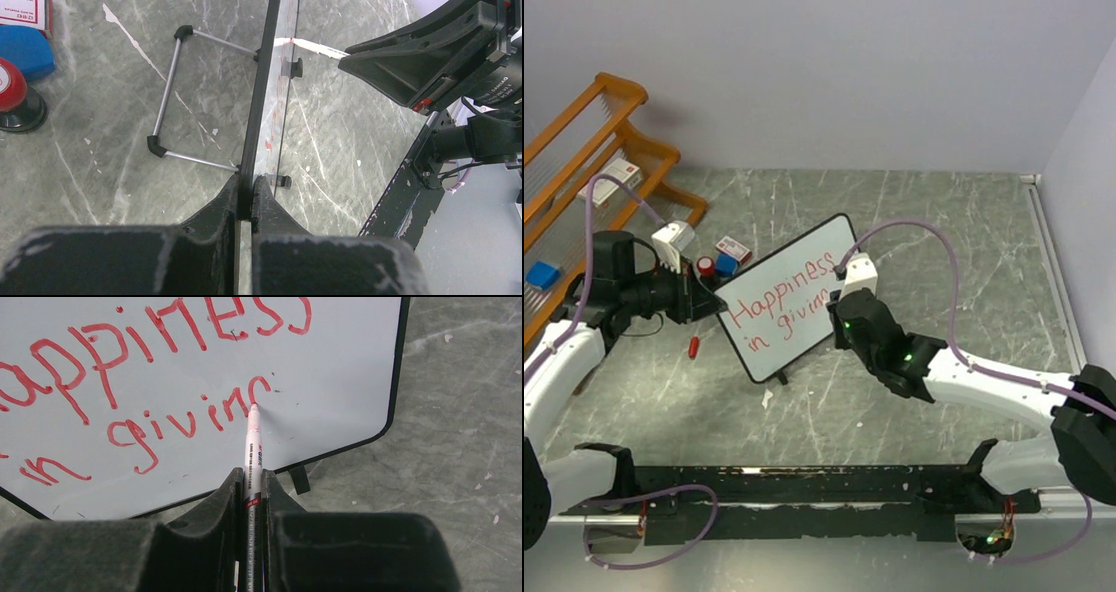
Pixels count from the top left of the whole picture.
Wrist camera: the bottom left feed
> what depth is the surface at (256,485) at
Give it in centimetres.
I'd say 13.3 cm.
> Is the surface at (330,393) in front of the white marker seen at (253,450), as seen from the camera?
nope
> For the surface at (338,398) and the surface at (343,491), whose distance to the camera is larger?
The surface at (343,491), by depth.
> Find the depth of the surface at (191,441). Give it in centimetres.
The depth is 19.1 cm.
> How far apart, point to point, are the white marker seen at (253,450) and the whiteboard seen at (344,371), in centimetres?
About 8.0 cm, straight-line.
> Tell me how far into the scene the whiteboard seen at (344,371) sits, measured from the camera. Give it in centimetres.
17.4 cm or so.
